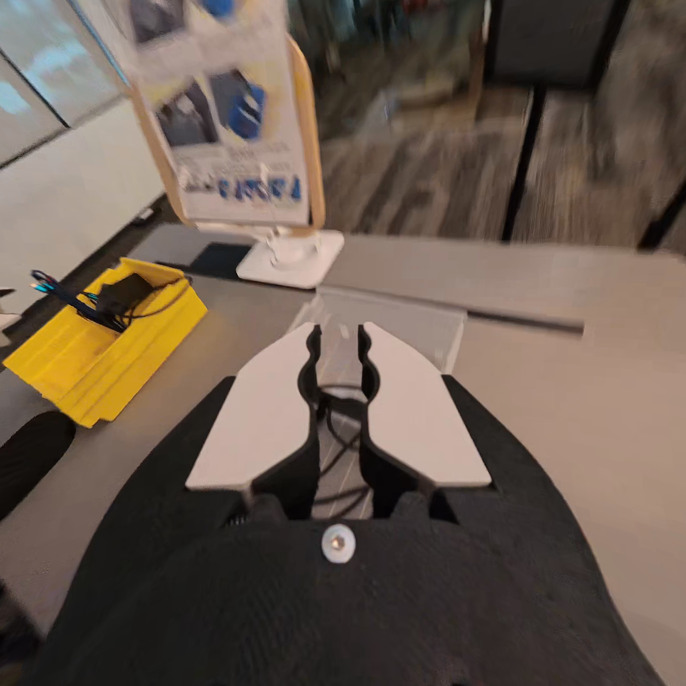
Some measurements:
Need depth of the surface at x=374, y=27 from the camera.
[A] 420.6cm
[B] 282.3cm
[A] 420.6cm
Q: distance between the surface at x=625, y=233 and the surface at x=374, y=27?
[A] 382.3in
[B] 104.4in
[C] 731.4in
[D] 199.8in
[D] 199.8in
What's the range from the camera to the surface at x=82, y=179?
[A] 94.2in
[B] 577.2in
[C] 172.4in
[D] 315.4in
[A] 94.2in
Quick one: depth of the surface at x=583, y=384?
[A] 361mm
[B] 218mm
[A] 361mm
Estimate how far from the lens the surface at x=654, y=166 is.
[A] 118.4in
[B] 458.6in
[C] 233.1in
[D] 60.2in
[D] 60.2in
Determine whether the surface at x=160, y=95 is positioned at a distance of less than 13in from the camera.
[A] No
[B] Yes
[A] No
